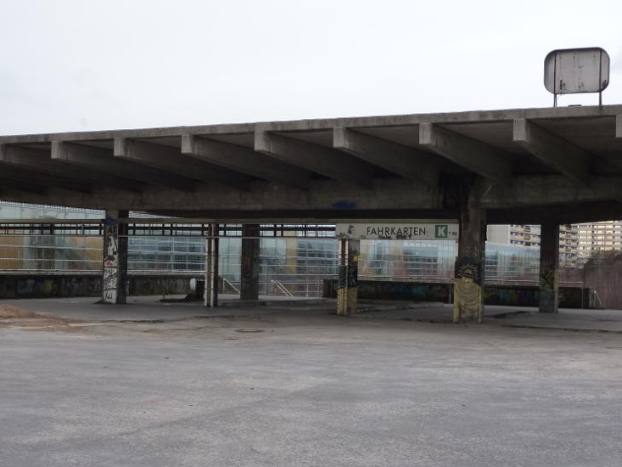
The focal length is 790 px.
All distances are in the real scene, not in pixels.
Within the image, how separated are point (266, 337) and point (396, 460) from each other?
12.8 meters

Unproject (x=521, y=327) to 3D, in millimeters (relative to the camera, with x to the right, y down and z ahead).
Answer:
(6847, 3051, 25565)

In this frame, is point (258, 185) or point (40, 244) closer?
point (258, 185)

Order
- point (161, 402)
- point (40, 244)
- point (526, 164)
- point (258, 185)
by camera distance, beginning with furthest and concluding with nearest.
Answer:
point (40, 244), point (258, 185), point (526, 164), point (161, 402)

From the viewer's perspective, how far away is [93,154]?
88.8ft

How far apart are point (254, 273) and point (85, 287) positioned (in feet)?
28.7

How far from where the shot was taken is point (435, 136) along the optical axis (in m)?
20.6

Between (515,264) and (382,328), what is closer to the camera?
(382,328)

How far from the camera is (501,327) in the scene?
83.6 ft

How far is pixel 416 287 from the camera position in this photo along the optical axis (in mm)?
45158

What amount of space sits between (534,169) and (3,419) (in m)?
20.7

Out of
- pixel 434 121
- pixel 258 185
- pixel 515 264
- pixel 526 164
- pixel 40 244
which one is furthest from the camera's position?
pixel 515 264

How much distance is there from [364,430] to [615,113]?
13679 mm

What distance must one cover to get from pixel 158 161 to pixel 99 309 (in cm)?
646

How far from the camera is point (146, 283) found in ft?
143

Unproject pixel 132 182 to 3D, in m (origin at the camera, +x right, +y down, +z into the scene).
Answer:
(-7.38, -2.09, 32.58)

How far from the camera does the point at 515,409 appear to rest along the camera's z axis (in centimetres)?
886

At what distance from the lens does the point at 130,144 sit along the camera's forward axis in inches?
984

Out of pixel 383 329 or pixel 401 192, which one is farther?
pixel 401 192

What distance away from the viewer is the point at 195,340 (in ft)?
58.6

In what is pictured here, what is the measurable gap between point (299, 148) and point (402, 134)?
11.5 feet

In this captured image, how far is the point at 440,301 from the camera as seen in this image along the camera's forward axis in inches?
1758

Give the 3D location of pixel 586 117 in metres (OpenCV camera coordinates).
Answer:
(6.64, -2.79, 19.00)
